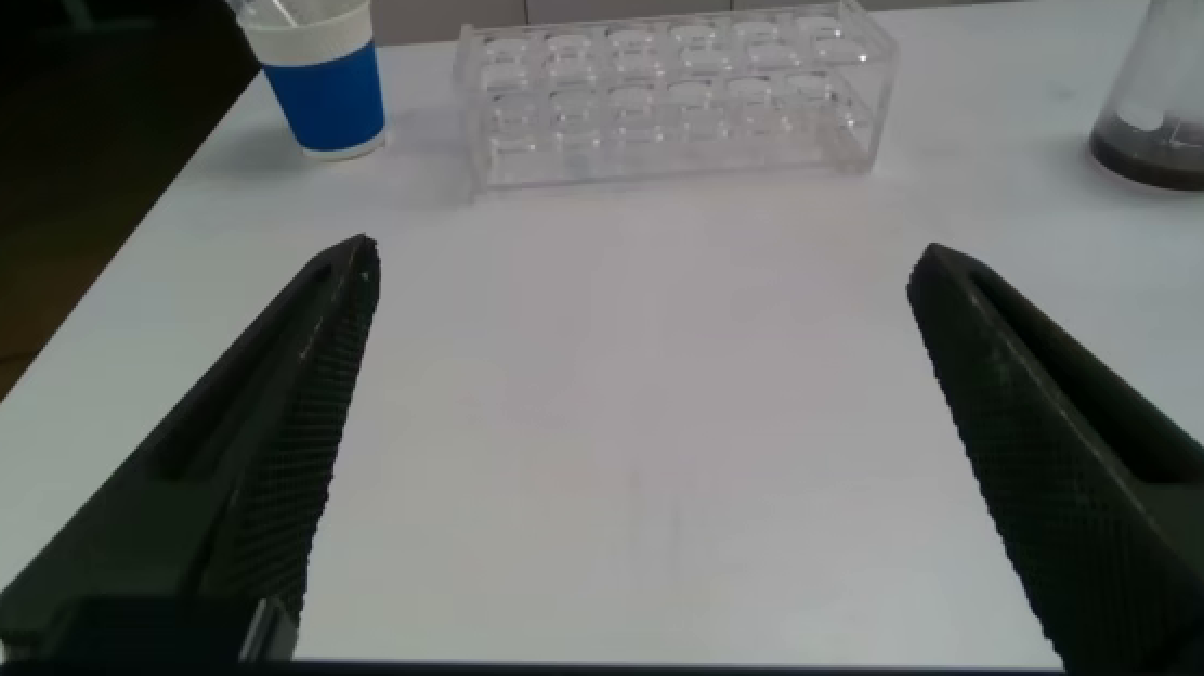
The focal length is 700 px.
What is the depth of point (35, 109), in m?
2.374
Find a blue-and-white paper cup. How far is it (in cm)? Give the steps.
Location: (315, 55)
Opposite edges: (268, 79), (375, 65)
Span in the image = sqrt((375 - 268)^2 + (79 - 65)^2) = 108 px
Real span: about 6.4 cm
Distance = focal length * real span / span in the image = 700 * 6.4 / 108 = 41.5 cm
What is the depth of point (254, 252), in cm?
38.8
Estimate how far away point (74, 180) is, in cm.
200.9
